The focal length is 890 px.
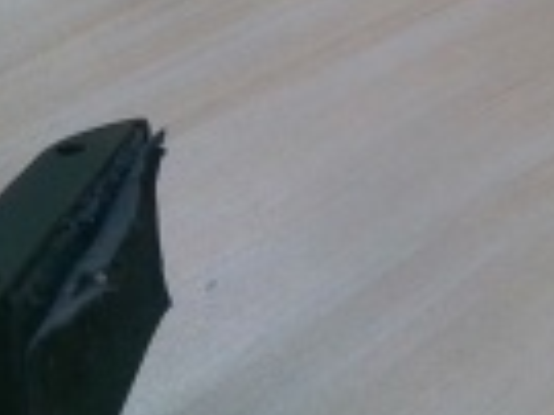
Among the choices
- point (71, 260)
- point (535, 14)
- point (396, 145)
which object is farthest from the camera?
point (535, 14)

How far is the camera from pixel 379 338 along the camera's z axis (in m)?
0.164

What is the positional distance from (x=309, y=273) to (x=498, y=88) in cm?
6.5

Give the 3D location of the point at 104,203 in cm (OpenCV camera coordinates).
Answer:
(-1.6, -0.1, 8.8)

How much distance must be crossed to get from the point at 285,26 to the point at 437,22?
0.036 metres

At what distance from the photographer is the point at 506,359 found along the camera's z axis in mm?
166

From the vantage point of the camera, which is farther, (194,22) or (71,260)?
(194,22)

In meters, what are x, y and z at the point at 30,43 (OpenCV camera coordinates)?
(-0.048, -0.033, 0.180)

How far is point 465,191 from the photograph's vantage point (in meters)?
0.182

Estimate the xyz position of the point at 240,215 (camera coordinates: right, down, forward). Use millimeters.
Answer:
(-6, 1, 170)

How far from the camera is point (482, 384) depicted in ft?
0.535

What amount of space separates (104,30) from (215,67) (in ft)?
0.078

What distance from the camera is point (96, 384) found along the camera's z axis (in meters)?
0.085

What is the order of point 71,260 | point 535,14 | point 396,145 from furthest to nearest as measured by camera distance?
point 535,14 > point 396,145 > point 71,260

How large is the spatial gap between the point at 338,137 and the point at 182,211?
0.118 feet

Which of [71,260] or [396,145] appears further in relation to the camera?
[396,145]

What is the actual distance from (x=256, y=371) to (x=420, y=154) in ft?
0.190

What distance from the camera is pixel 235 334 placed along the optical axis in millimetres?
160

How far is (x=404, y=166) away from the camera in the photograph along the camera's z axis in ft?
0.597

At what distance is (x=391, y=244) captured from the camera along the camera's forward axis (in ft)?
0.568

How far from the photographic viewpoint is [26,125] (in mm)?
172

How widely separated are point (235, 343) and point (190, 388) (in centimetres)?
1.1
